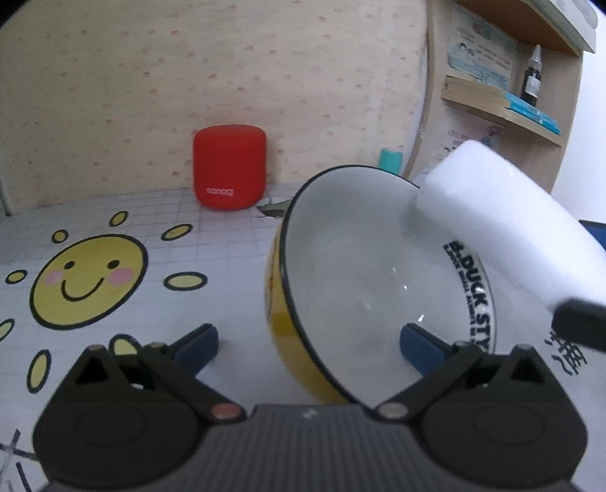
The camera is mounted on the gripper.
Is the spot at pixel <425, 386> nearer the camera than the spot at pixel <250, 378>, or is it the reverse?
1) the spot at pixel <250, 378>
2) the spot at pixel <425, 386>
2)

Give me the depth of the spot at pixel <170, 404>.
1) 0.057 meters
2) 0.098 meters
1)

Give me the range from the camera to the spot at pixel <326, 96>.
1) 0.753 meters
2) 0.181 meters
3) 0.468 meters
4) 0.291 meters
4)

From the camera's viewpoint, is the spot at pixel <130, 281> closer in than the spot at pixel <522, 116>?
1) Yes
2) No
1)

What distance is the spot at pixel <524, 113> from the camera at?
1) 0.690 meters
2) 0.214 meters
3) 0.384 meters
2)

